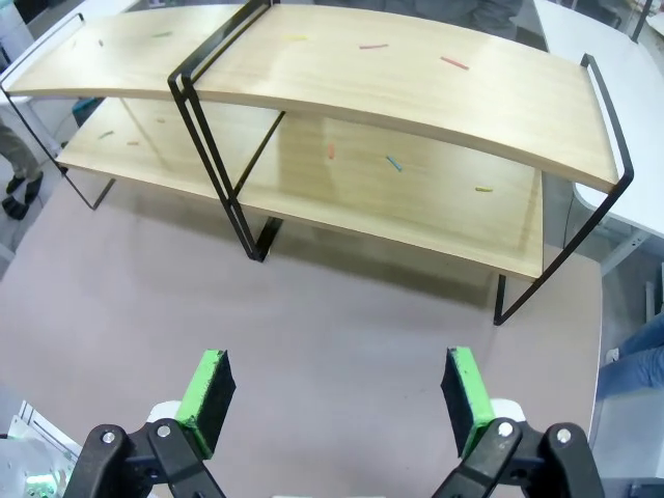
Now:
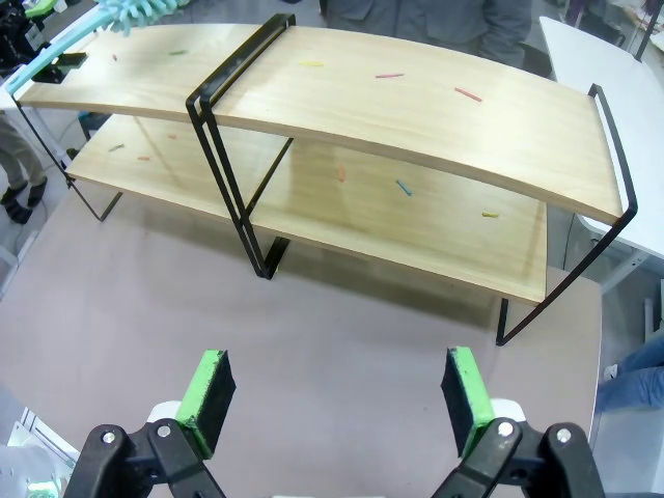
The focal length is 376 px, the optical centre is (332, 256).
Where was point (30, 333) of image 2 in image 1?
[25, 325]
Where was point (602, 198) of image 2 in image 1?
[597, 165]
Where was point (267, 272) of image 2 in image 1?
[258, 254]
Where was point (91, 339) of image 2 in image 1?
[85, 328]
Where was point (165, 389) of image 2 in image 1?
[158, 376]
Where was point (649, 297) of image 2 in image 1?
[651, 280]
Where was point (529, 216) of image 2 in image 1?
[524, 190]
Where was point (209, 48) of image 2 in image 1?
[193, 28]
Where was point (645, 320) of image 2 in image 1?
[646, 303]
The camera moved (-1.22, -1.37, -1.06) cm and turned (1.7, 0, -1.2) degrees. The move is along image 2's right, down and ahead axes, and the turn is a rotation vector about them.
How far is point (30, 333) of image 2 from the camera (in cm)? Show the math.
Same point in image 1: (25, 325)
Lens distortion: too large to triangulate
Estimated depth ≈ 57.4 cm
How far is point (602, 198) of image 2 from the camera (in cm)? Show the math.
Same point in image 1: (597, 165)
Lens distortion: too large to triangulate
Estimated depth ≈ 27.3 cm
